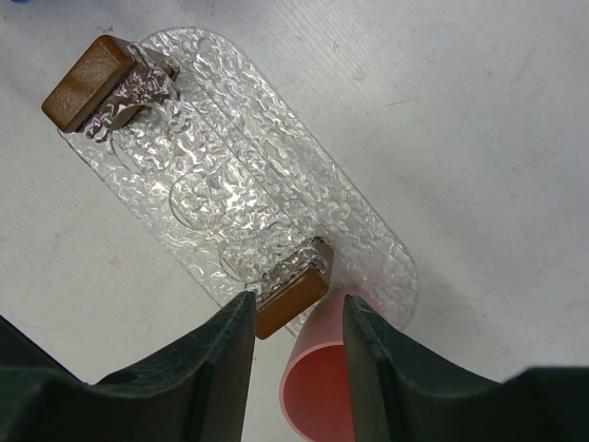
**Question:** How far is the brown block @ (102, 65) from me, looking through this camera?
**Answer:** 0.222 m

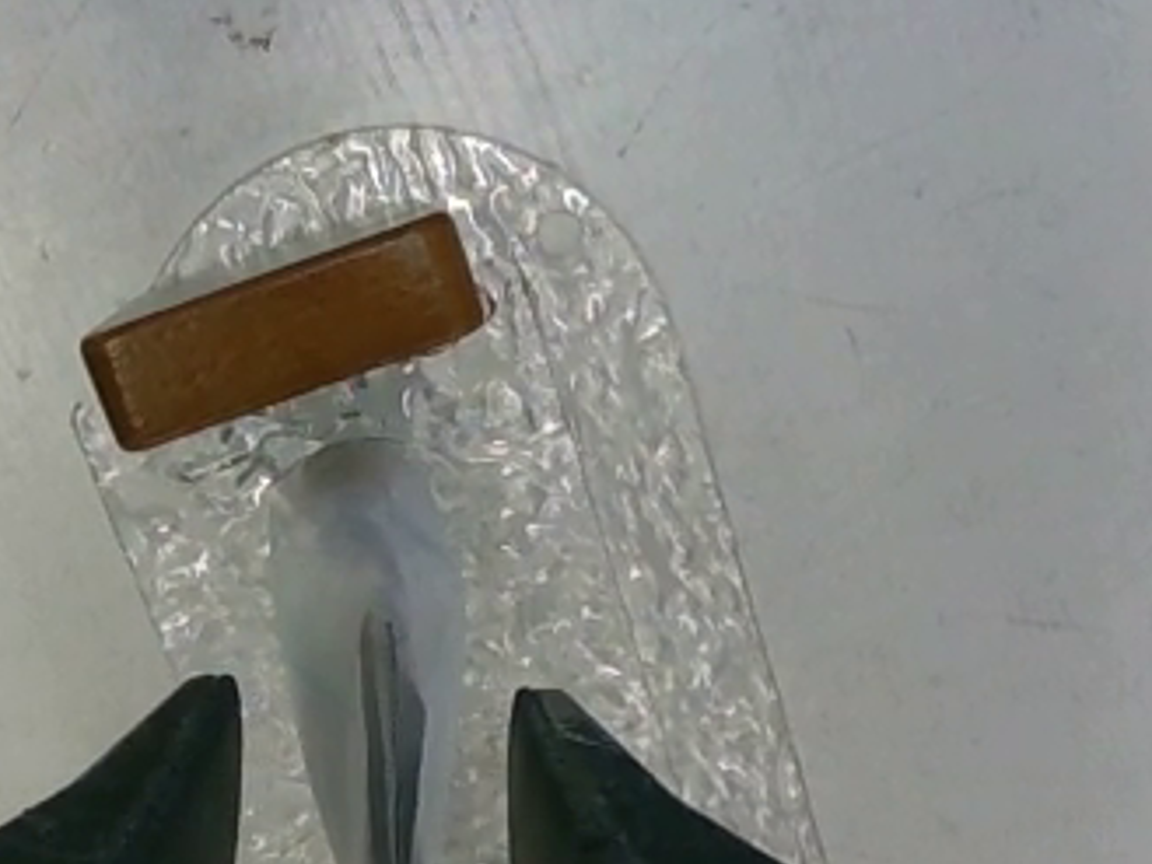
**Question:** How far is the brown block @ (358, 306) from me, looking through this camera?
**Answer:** 0.204 m

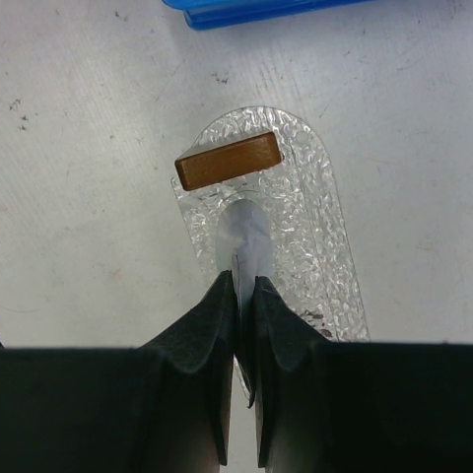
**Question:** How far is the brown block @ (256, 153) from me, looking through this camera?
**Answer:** 0.217 m

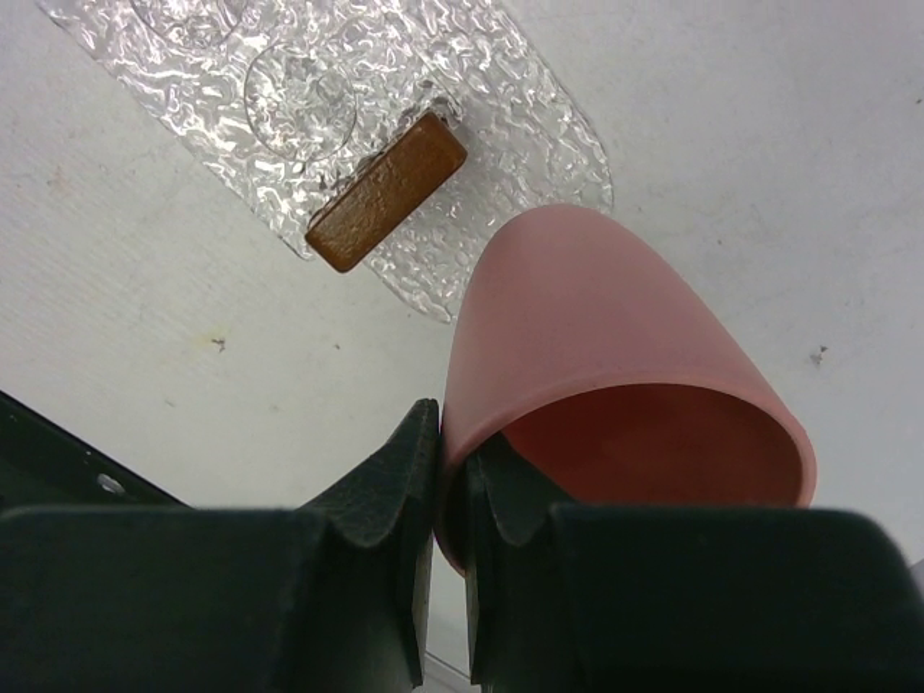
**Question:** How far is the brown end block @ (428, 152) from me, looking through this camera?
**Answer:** 0.174 m

